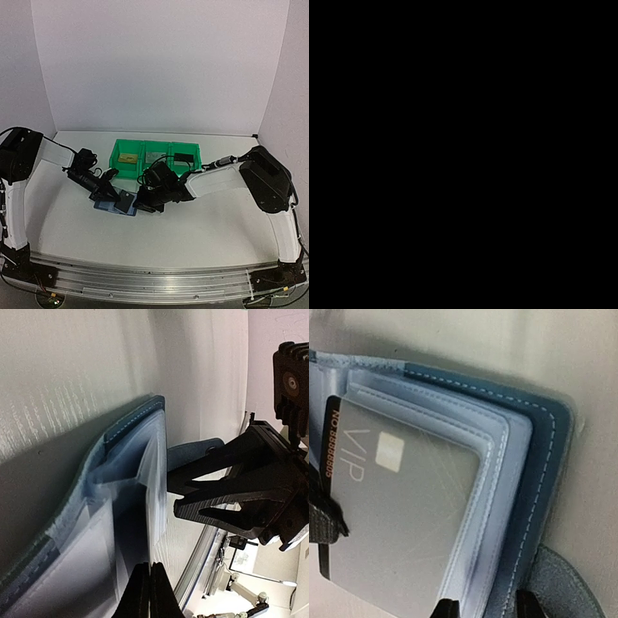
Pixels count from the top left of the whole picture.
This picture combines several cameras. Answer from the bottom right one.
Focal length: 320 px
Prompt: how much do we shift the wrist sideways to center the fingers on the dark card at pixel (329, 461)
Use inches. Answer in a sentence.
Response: The arm's lateral step to align the jaws with the dark card at pixel (329, 461) is 2.0 in left.

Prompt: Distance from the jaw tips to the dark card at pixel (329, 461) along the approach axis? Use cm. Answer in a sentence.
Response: Along where the gripper points, the separation between its tips and the dark card at pixel (329, 461) is 3.1 cm.

